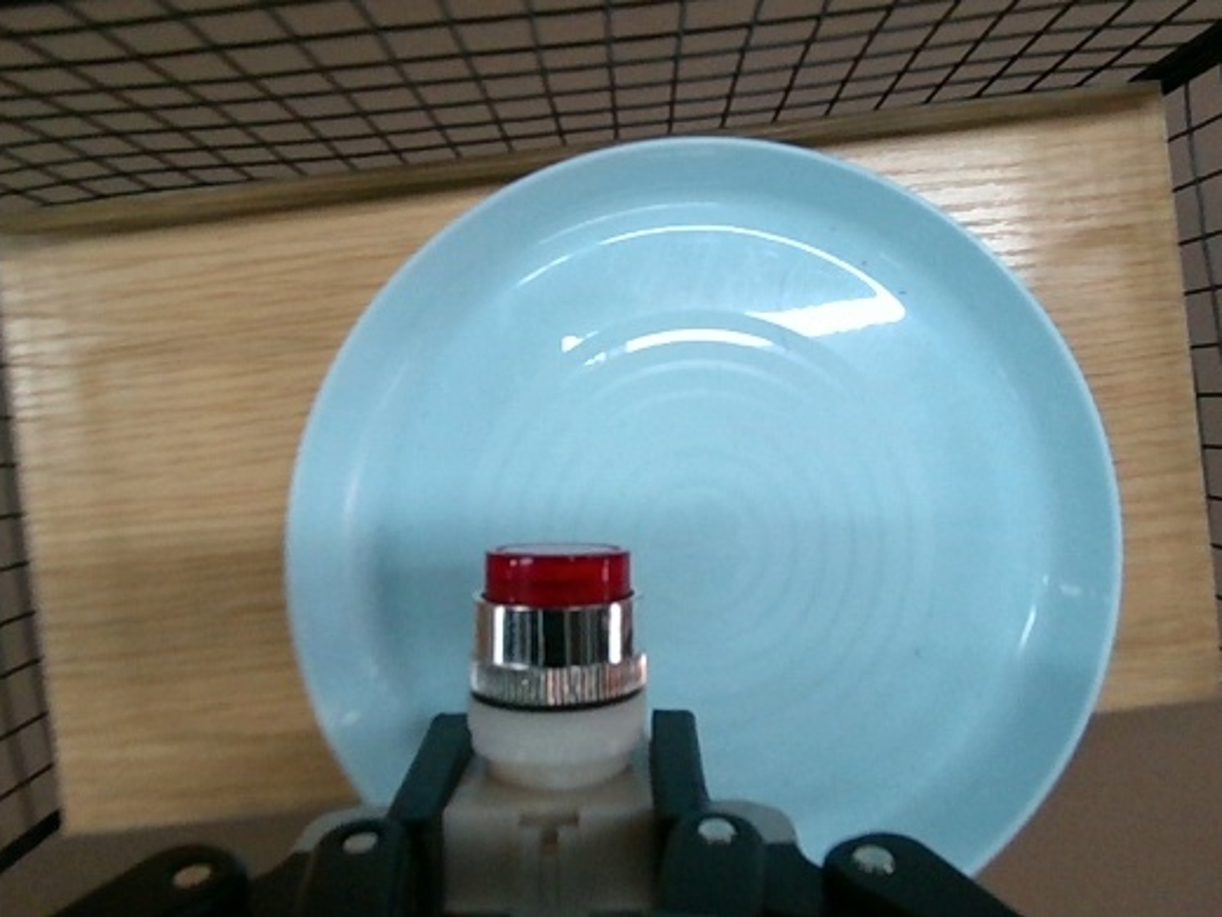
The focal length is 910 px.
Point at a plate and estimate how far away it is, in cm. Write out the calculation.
Position in the image: (804, 530)
Endpoints: (304, 438), (1119, 544)
Size in pixels = √((1119 − 304)² + (544 − 438)²) = 822 px
True size ≈ 19.5 cm
Depth = focal length × true size ÷ size in pixels = 910 × 19.5 ÷ 822 = 21.6 cm
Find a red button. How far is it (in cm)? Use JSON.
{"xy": [558, 636], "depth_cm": 13.7}
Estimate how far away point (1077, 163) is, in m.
0.245
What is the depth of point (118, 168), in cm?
22.4
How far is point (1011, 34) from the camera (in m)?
0.214
